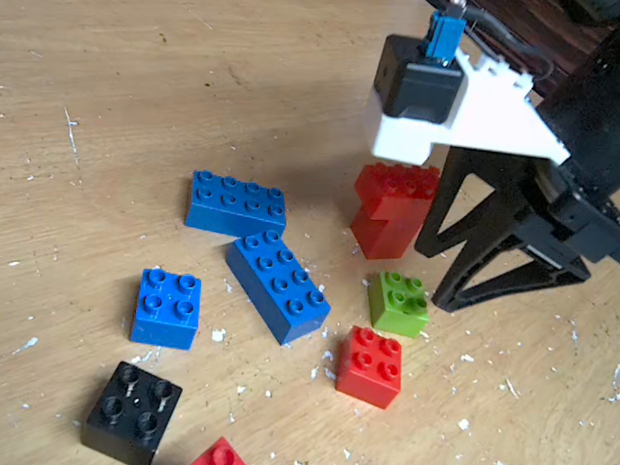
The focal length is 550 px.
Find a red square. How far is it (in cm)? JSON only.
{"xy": [372, 355], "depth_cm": 30.7}
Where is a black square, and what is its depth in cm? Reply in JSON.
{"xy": [127, 420], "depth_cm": 23.3}
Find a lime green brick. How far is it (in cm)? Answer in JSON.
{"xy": [400, 311], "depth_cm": 33.9}
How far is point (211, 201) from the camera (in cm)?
33.9
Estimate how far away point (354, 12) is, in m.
0.712
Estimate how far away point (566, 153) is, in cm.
25.8
